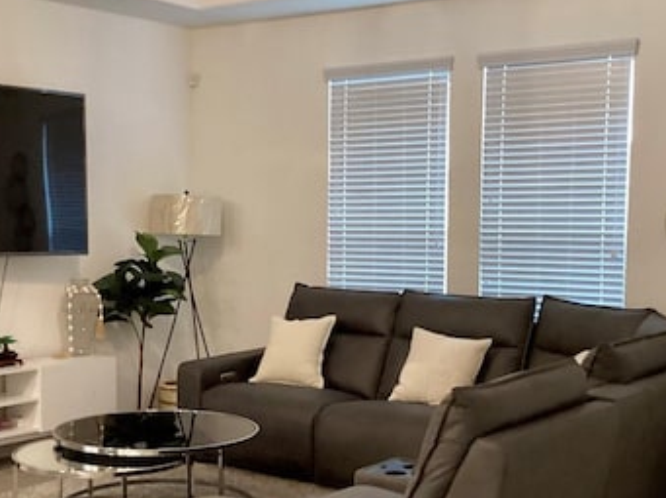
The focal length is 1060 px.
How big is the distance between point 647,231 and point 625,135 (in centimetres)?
52

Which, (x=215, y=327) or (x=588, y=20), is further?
(x=215, y=327)

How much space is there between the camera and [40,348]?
6.26 meters

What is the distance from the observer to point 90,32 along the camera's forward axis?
659 cm

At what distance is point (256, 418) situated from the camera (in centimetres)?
549

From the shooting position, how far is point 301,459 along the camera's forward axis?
17.5ft

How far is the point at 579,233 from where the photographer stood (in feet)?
19.1

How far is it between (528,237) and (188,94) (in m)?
2.68

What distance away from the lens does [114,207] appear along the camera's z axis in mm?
6779

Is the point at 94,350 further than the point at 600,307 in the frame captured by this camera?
Yes

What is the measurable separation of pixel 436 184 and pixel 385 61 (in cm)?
82

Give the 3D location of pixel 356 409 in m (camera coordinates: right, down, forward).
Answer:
(0.12, 0.80, 5.26)

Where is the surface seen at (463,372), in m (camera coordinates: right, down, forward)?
(0.66, 0.62, 5.35)

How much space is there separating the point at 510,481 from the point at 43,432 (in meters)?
3.75

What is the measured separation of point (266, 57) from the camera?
7.02m

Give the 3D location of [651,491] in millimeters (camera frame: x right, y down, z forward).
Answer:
(1122, 854, 3736)

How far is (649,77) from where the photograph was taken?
5.59 meters

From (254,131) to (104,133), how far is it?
3.28ft

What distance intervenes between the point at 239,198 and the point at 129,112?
0.91 meters

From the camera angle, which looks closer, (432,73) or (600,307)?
(600,307)

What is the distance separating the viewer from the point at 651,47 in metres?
5.58
